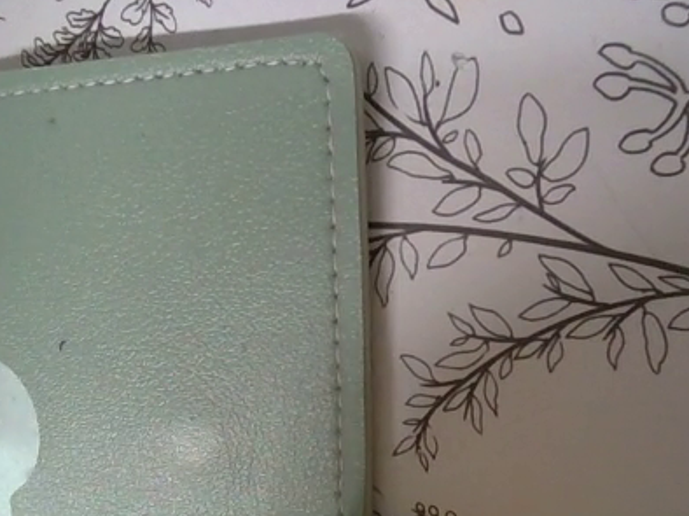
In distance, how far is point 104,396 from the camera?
0.333 feet

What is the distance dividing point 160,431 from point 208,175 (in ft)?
0.12

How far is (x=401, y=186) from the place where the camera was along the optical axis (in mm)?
87

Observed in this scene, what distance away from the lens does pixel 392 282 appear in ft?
0.29

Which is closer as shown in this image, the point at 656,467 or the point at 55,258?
the point at 656,467

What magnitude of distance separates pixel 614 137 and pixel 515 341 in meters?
0.03

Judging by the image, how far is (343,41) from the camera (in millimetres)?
89

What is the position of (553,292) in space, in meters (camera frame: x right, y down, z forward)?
(0.025, 0.004, 0.081)

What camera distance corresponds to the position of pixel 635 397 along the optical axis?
78mm

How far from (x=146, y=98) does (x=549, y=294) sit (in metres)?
0.06

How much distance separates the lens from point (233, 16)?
95 millimetres

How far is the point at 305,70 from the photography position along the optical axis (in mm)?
89

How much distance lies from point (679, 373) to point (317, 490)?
0.05m

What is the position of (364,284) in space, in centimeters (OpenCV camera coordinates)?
(0.3, 0.4, 8.9)

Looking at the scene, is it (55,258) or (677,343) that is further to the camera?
(55,258)

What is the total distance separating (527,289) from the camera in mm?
82

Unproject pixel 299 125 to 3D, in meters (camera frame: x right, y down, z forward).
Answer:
(-0.006, -0.017, 0.090)

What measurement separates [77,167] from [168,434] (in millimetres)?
41

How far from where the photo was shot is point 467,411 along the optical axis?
8.5 cm

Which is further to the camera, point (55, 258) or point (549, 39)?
point (55, 258)

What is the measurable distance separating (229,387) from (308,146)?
35mm
